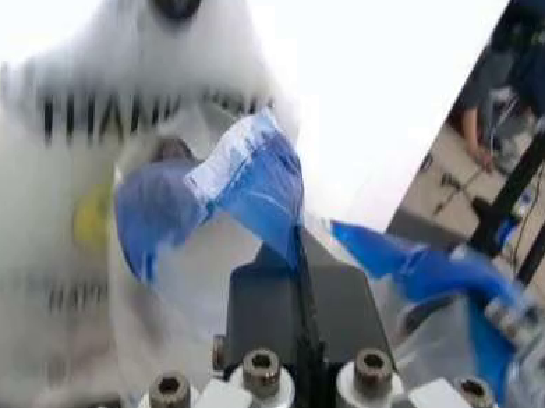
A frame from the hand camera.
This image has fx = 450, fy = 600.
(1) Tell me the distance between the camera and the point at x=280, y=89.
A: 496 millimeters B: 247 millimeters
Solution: A: 496 millimeters
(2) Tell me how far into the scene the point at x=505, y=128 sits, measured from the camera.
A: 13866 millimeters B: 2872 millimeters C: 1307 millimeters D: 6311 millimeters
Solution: B: 2872 millimeters
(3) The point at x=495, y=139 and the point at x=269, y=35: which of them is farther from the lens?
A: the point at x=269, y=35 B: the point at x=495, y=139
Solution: B: the point at x=495, y=139
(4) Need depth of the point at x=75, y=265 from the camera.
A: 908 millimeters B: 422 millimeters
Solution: B: 422 millimeters
